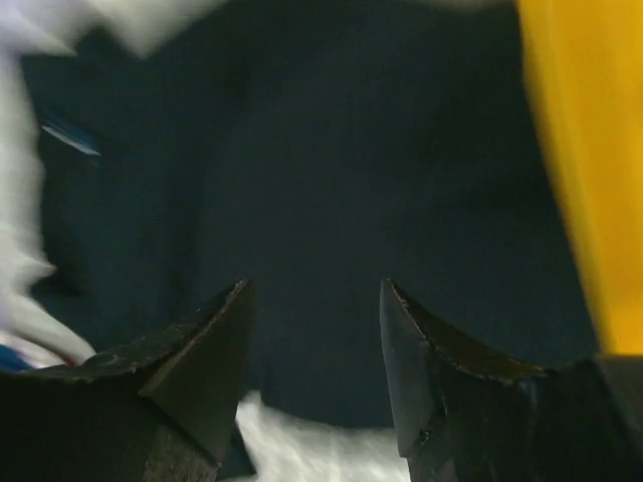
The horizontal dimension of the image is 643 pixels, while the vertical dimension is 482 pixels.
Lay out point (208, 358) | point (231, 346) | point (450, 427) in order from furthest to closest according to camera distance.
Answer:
point (231, 346) → point (208, 358) → point (450, 427)

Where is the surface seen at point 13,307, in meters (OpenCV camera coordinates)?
(-0.529, 0.115, 0.653)

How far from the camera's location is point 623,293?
20.2cm

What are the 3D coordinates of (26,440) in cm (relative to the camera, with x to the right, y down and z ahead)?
(-3.4, 2.2, 4.4)

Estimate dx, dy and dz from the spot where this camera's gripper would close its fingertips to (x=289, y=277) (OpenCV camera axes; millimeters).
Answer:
(-29, 15, 191)

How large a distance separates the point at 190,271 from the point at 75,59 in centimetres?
23.0

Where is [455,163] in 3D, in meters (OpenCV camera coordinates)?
(0.078, -0.047, 0.244)

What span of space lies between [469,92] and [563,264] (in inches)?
4.60

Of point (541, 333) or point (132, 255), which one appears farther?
point (132, 255)

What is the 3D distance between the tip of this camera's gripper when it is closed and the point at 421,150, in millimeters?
142

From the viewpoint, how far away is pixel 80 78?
377mm

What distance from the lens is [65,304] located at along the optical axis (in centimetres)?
55.8

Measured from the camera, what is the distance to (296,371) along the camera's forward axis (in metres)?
0.38

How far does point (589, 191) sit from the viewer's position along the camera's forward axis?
0.656 feet

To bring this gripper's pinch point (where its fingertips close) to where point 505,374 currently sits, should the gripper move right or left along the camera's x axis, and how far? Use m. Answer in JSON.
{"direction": "right", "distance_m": 0.033}

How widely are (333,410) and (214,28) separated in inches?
13.43

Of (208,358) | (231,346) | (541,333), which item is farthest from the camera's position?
(541,333)

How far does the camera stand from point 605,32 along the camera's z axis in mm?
184

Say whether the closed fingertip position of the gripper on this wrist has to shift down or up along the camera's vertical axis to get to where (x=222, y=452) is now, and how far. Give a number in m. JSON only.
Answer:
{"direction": "down", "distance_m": 0.040}

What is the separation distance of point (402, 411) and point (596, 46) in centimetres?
19.4

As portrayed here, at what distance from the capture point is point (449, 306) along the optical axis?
281mm

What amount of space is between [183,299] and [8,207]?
328mm

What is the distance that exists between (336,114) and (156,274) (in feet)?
0.91

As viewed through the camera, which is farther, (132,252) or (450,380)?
(132,252)

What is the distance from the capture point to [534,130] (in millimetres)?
217

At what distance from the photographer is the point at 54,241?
510 mm

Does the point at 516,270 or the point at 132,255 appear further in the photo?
the point at 132,255
